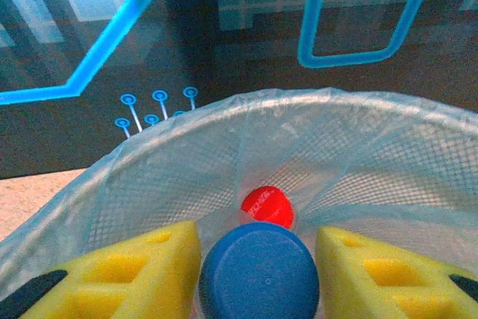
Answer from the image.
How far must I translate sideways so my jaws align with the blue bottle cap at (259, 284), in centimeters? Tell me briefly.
0.1 cm to the right.
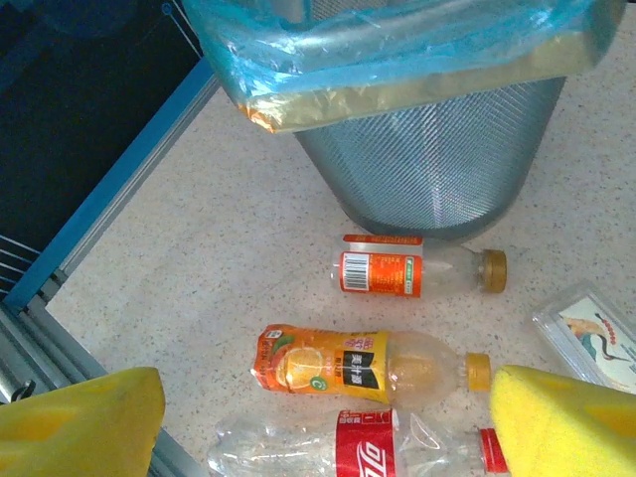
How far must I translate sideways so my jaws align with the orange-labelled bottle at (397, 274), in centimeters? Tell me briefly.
6.8 cm to the right.
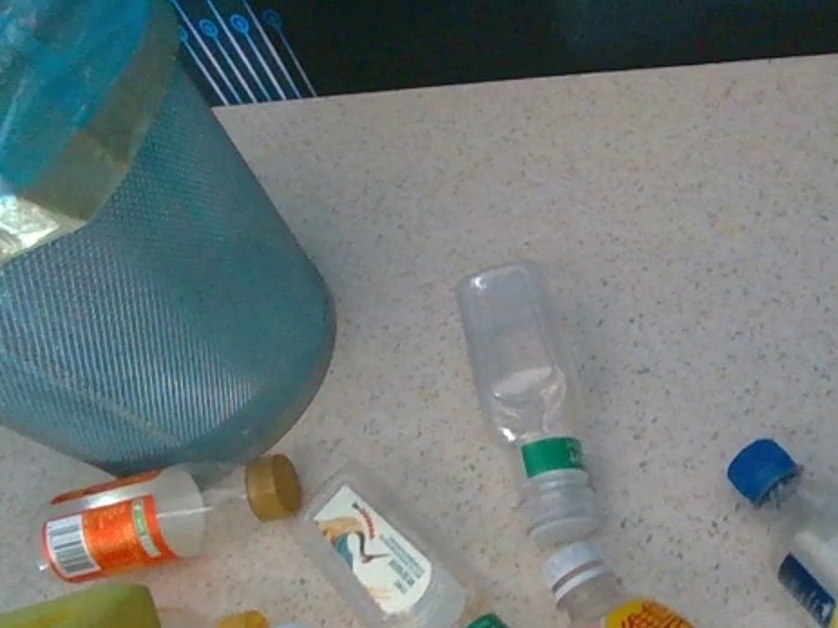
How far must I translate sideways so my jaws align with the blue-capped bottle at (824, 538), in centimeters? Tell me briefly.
14.7 cm to the right.
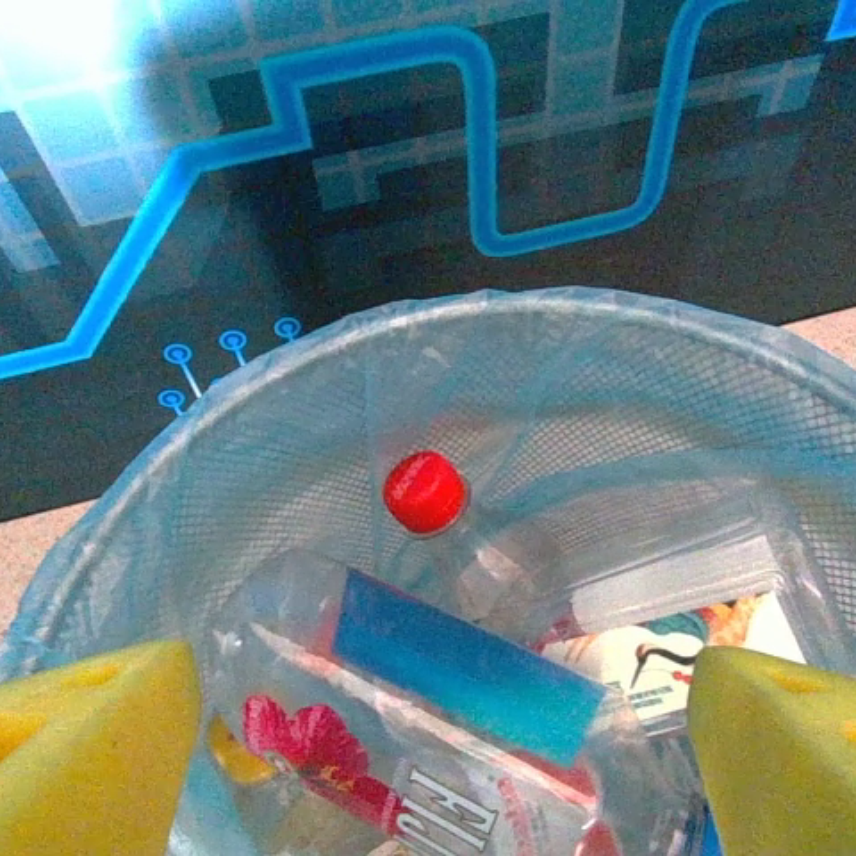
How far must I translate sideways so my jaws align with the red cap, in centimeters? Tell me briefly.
0.6 cm to the left.
